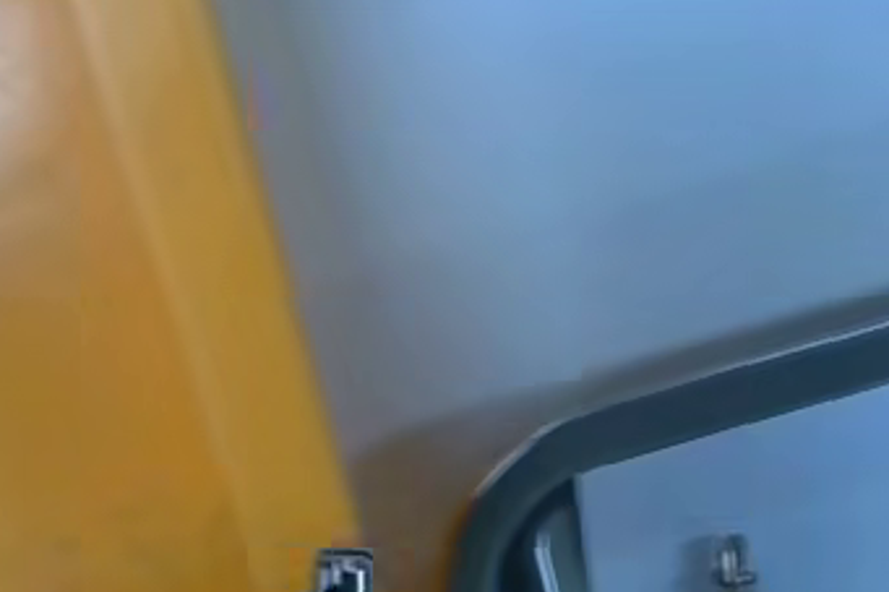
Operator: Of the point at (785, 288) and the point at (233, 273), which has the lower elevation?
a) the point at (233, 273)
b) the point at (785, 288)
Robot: b
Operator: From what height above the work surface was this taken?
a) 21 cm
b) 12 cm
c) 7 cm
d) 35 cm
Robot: a
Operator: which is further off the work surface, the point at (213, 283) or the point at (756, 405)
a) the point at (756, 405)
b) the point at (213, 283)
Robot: b
